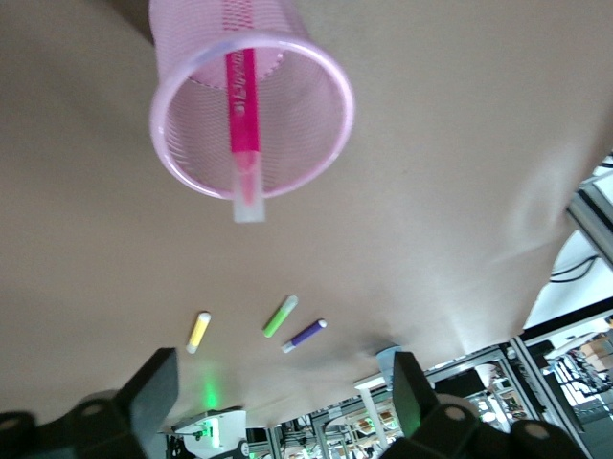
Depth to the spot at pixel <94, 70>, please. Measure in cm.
21.7 centimeters.
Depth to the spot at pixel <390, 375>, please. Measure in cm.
103.4 centimeters.
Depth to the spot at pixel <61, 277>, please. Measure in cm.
36.9 centimeters.
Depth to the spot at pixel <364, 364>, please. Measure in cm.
114.9 centimeters.
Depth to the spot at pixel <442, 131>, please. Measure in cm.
34.9 centimeters.
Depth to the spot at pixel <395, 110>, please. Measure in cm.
31.0 centimeters.
